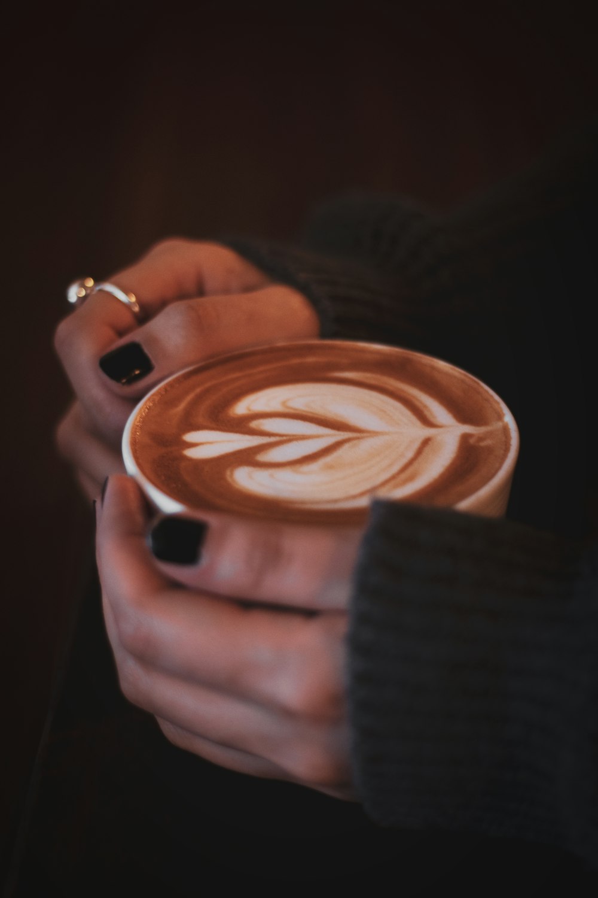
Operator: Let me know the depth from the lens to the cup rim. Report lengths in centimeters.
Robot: 22.7
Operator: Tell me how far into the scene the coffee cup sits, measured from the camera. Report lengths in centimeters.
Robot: 26.1
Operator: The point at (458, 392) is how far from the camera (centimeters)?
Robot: 27.6
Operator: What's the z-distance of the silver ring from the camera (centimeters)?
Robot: 32.7
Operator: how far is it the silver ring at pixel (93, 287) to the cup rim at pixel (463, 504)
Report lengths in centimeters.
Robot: 15.7
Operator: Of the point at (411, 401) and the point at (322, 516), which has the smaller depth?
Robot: point at (322, 516)
